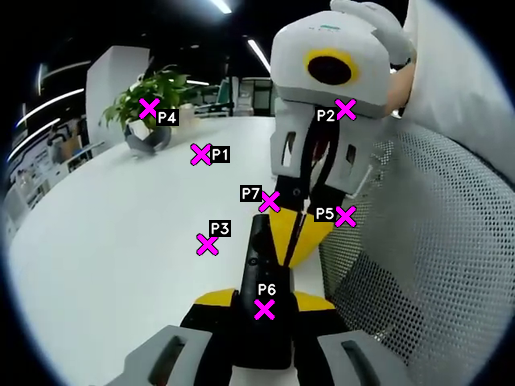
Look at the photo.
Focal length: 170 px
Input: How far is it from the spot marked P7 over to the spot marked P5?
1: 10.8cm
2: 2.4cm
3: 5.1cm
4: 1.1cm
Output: 1
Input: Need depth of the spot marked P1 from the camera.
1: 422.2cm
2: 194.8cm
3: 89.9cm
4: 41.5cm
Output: 4
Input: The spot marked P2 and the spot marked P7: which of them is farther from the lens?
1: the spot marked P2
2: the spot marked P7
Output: 2
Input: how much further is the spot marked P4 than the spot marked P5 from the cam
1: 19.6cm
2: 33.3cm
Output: 1
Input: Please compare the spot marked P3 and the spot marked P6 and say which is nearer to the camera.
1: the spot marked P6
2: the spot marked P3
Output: 1
